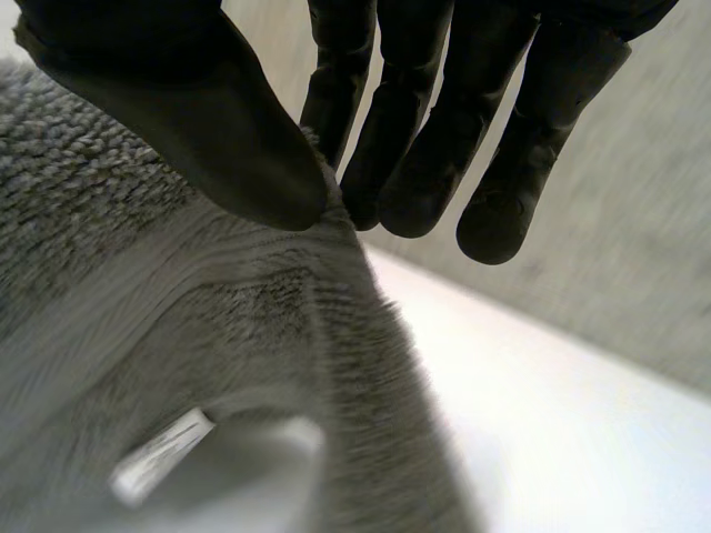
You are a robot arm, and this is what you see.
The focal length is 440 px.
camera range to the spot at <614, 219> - 56 centimeters
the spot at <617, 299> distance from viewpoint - 58 centimeters
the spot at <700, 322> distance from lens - 53 centimeters
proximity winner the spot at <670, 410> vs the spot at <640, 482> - the spot at <640, 482>
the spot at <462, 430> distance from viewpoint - 35 centimeters
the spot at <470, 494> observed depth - 29 centimeters
